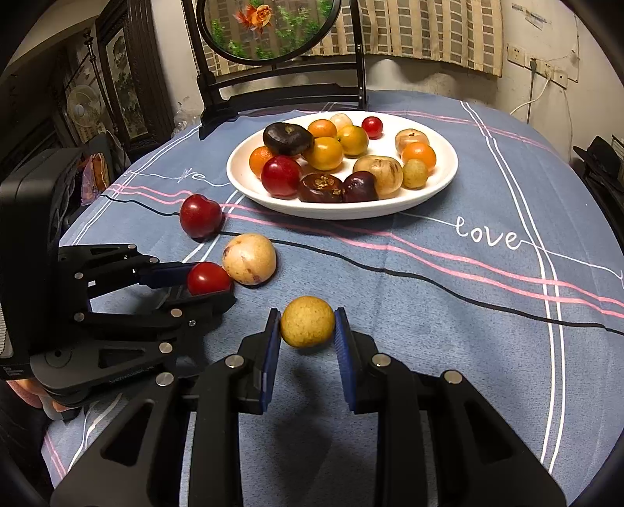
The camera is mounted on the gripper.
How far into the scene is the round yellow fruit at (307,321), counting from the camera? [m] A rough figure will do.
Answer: about 0.11 m
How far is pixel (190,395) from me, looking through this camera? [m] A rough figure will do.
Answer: about 0.06 m
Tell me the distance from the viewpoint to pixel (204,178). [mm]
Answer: about 296 mm
